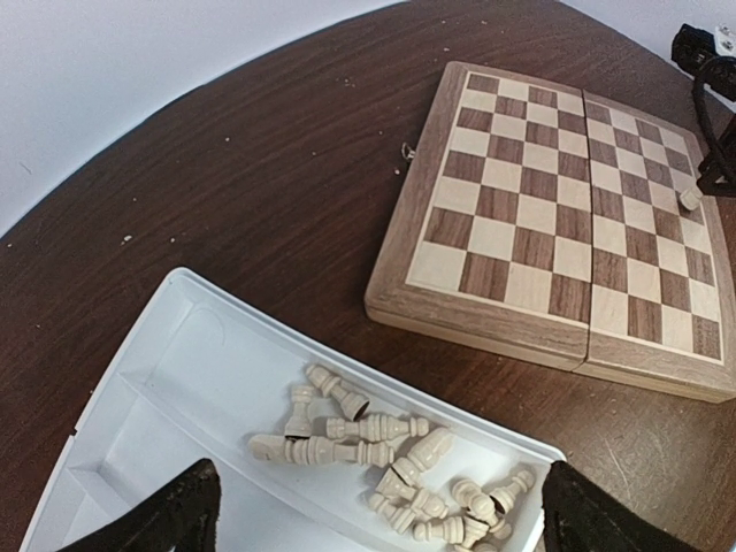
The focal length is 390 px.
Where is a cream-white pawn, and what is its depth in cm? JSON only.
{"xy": [353, 403], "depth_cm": 21.5}
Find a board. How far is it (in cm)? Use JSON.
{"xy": [535, 213], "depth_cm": 25.9}
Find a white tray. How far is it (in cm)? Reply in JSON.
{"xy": [198, 380], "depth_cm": 24.0}
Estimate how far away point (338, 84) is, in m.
0.38
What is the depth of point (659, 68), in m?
0.41
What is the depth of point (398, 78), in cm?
38.0
